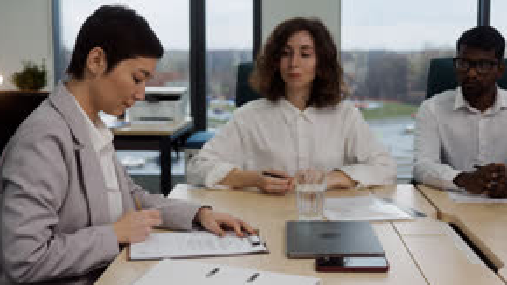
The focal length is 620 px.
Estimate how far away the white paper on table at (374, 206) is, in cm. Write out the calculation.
Opposite edges: (324, 212), (423, 213)
Actual size ≈ 27.6 cm
Apparent size = √((423 - 324)² + (213 - 212)²) = 99 px
Depth = focal length × actual size / apparent size = 620 × 27.6 / 99 = 172.8 cm
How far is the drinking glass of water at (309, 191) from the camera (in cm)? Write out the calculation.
Opposite edges: (311, 169), (311, 219)
Actual size ≈ 13.2 cm
Apparent size = 219 - 169 = 50 px
Depth = focal length × actual size / apparent size = 620 × 13.2 / 50 = 163.7 cm
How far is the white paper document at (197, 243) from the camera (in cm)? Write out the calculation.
Opposite edges: (128, 247), (263, 241)
Actual size ≈ 29.9 cm
Apparent size = √((263 - 128)² + (247 - 241)²) = 135 px
Depth = focal length × actual size / apparent size = 620 × 29.9 / 135 = 137.3 cm
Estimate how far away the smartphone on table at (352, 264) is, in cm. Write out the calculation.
Opposite edges: (315, 264), (388, 264)
Actual size ≈ 14.4 cm
Apparent size = 388 - 315 = 73 px
Depth = focal length × actual size / apparent size = 620 × 14.4 / 73 = 122.3 cm
